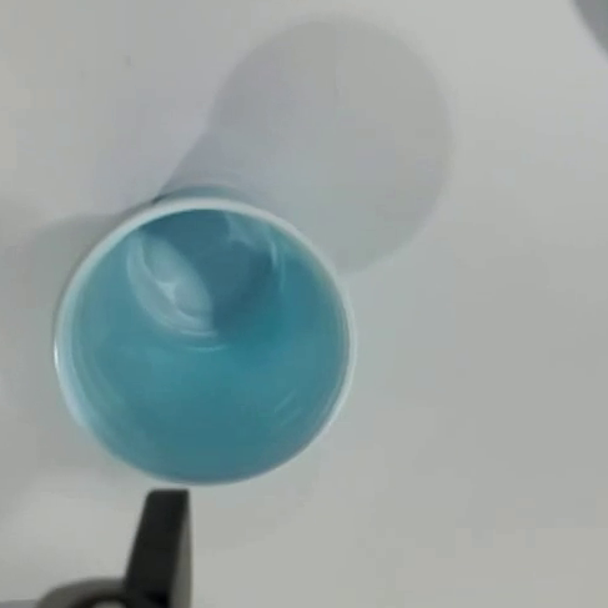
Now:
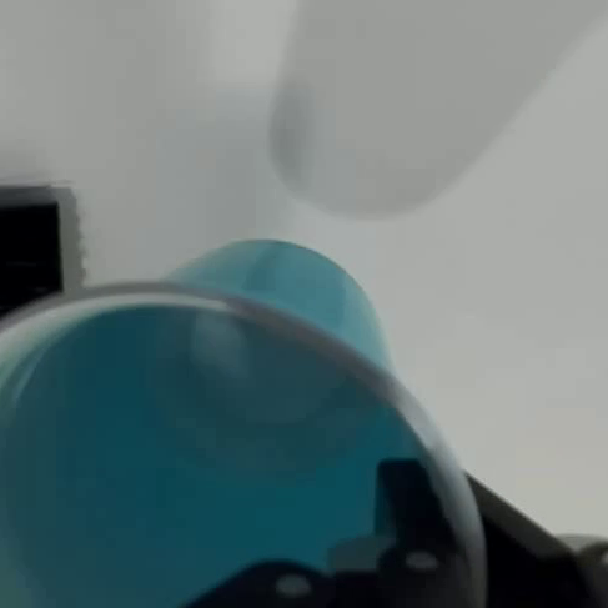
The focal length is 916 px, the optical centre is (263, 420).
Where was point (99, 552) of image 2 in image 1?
out of view
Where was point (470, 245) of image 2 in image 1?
out of view
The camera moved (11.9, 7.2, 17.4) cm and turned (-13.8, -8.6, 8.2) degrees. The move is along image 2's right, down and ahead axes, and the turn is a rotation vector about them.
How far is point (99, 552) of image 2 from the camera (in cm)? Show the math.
In image 1: out of view, so can't triangulate
Estimated depth: about 19.6 cm
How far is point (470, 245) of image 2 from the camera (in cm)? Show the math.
In image 1: out of view, so can't triangulate
Estimated depth: about 32.9 cm
